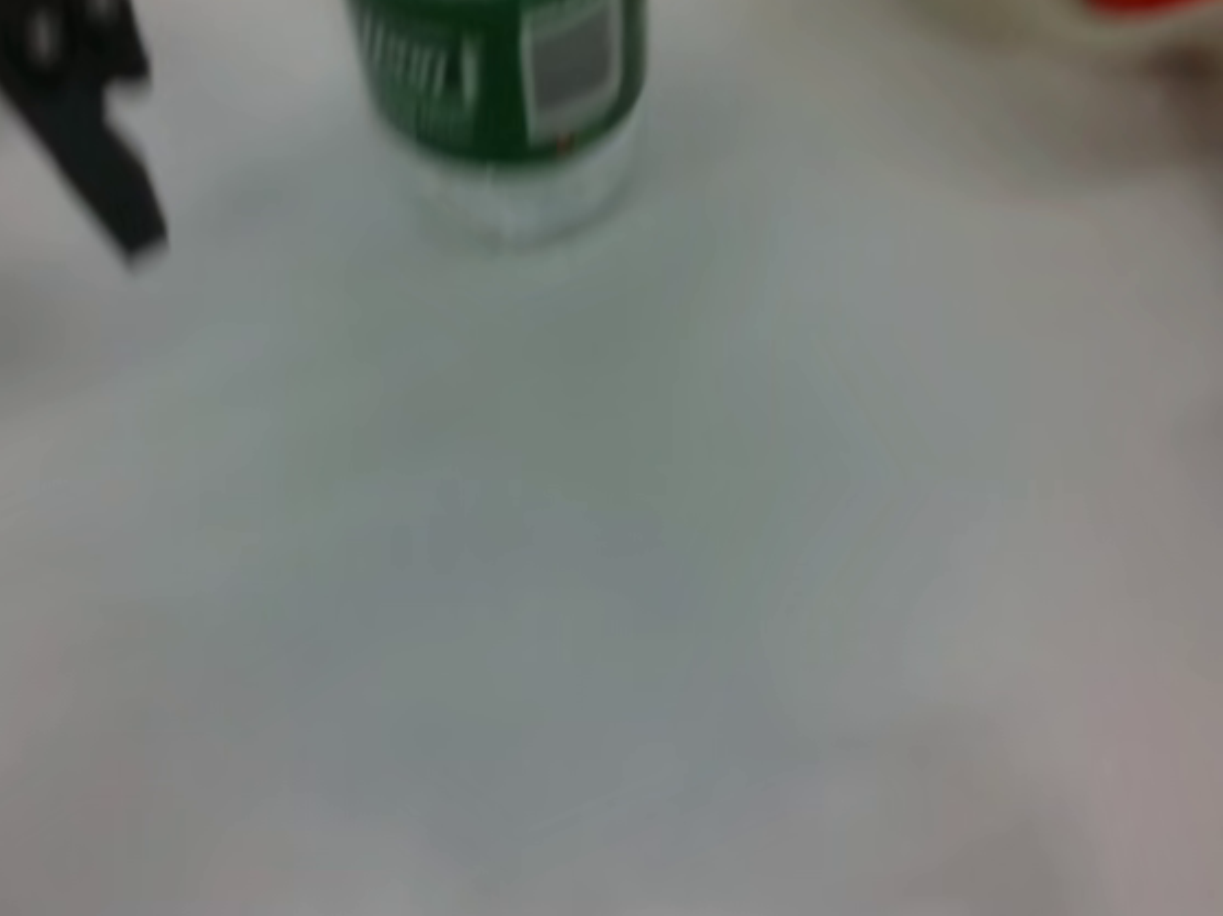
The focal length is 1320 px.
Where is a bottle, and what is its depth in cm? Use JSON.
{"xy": [500, 27], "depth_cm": 23.1}
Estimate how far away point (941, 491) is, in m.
0.26
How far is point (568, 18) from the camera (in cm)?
23.4
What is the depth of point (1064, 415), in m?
0.26
